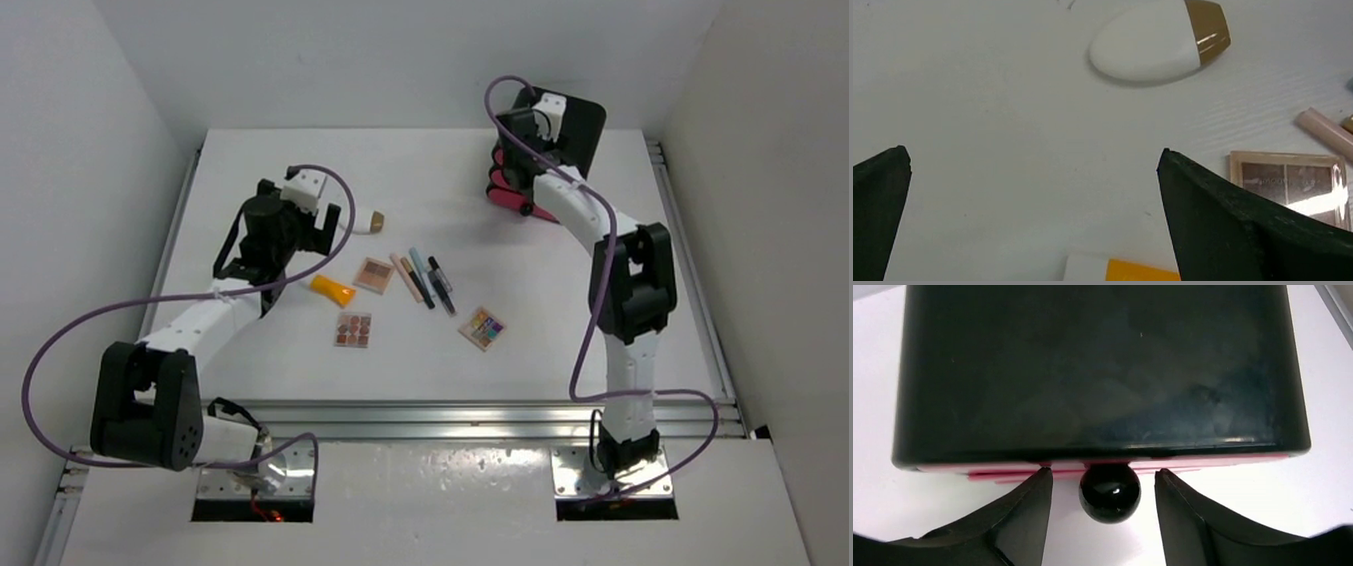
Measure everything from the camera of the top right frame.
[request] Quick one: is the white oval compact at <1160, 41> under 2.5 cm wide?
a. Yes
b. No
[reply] b. No
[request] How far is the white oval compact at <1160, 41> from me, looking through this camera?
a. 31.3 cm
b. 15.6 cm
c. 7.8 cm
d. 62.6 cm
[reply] a. 31.3 cm
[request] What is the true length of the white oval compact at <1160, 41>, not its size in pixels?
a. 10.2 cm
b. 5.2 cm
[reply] a. 10.2 cm
